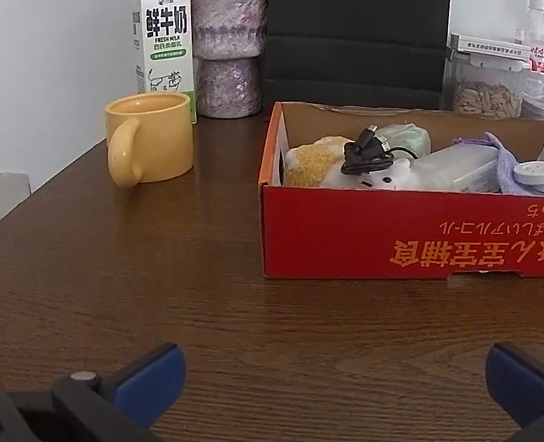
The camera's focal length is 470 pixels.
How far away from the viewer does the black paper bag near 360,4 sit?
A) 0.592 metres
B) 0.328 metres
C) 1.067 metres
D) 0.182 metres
A

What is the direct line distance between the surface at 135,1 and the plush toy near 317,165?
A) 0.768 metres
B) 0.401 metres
B

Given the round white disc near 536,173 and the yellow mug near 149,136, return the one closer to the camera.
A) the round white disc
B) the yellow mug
A

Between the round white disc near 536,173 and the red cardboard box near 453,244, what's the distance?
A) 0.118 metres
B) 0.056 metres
A

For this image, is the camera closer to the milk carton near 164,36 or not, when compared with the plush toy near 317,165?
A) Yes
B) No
B

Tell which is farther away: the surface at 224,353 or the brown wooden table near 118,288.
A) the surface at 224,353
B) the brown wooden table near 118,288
B

